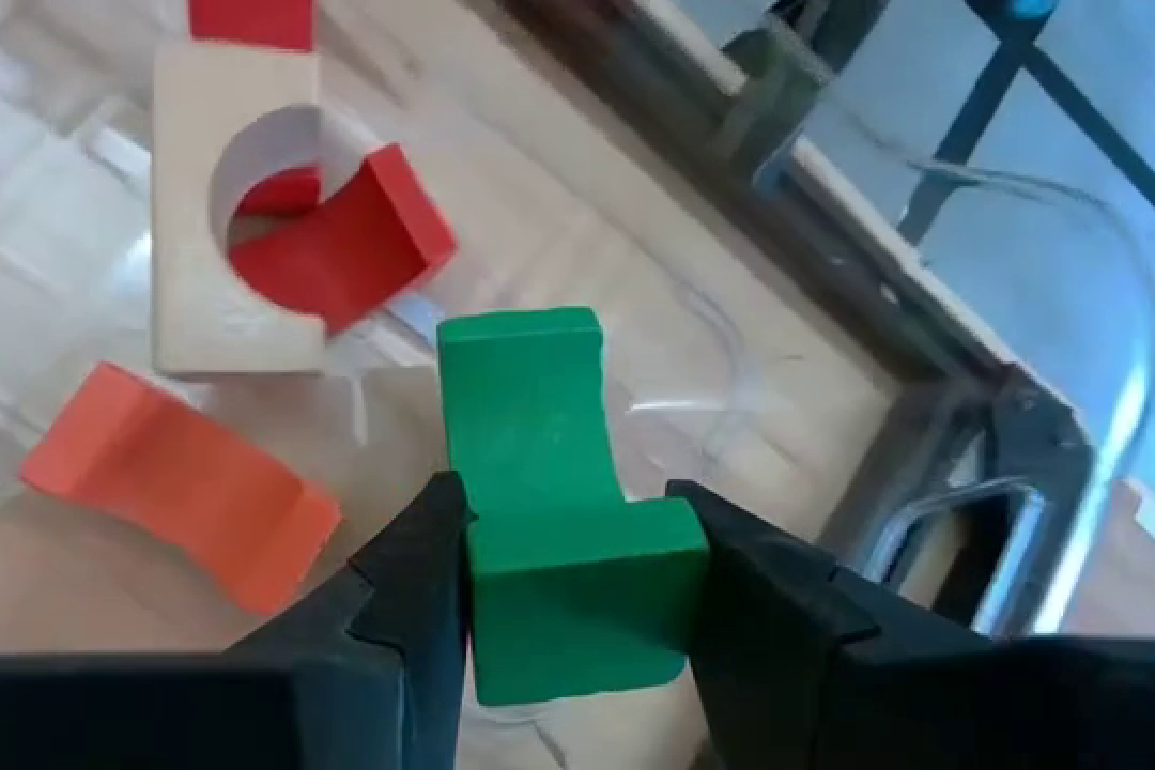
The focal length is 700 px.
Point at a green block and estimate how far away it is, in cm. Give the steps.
Pixel: (548, 490)
Edges: (555, 309), (601, 691)
Span in the image = √((601 − 555)² + (691 − 309)²) = 385 px
Actual span ≈ 5.9 cm
Depth = focal length × actual span ÷ span in the image = 700 × 5.9 ÷ 385 = 10.7 cm
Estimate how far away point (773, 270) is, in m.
0.224
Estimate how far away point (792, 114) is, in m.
0.189
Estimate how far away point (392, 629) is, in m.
0.062
